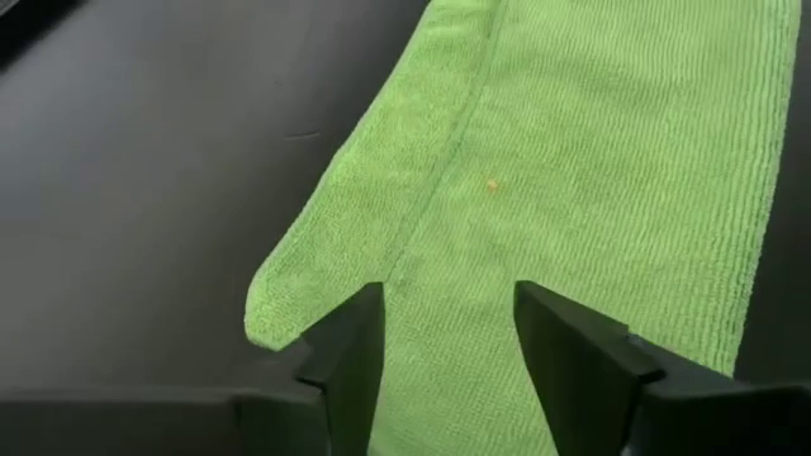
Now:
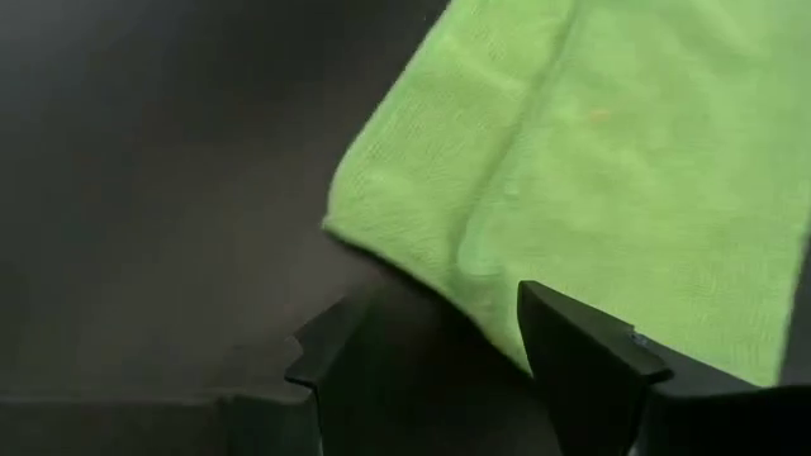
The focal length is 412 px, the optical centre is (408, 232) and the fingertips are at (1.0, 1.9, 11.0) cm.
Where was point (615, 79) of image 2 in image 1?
[509, 146]
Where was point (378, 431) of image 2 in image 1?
out of view
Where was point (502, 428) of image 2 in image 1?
out of view
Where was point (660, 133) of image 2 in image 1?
[564, 188]
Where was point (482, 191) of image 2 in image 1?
[376, 281]
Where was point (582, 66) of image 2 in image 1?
[474, 142]
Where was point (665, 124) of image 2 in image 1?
[570, 178]
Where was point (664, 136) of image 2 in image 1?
[569, 190]
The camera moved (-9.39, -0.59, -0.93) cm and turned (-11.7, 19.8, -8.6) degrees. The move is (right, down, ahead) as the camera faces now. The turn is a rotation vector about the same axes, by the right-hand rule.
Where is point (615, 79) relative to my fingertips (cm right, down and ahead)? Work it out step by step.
In image 1: (509, 146)
Lens distortion: small
Corrected for the turn = (509, 146) rotated by (11.7, -19.8, 8.6) degrees = (385, 63)
Disparity in x = 385 − 615 = -230 px
Pixels from centre = 385 − 408 = -23 px
Depth = (focal length × move right − pixels from centre × move ahead) ÷ disparity = (412 × (-9.39) − (-23) × (-0.93)) ÷ (-230) = (-3868.68 − 21.39) ÷ (-230) = -3890.07 ÷ (-230) = 16.9 cm
Right of the camera = (x − centre x) × depth ÷ focal length = (615 − 408) × 16.9 ÷ 412 = 8.5 cm
Down from the camera = (y − centre y) × depth ÷ focal length = (79 − 232) × 16.9 ÷ 412 = -6.3 cm
Offset = (right, down, depth) − fingertips = (8.5, -6.3, 16.9) − (1.0, 1.9, 11.0) = (7.5, -8.2, 5.9) cm
Between the fingers? no
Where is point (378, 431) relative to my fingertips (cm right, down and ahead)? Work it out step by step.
In image 1: out of view, so can't triangulate
Estimated depth ≈ 14.4 cm
Right of the camera = (x − centre x) × depth ÷ focal length = (378 − 408) × 14.4 ÷ 412 = -1.0 cm
Down from the camera = (y − centre y) × depth ÷ focal length = (431 − 232) × 14.4 ÷ 412 = 7.0 cm
Offset = (right, down, depth) − fingertips = (-1.0, 7.0, 14.4) − (1.0, 1.9, 11.0) = (-2.0, 5.1, 3.4) cm
Between the fingers? no
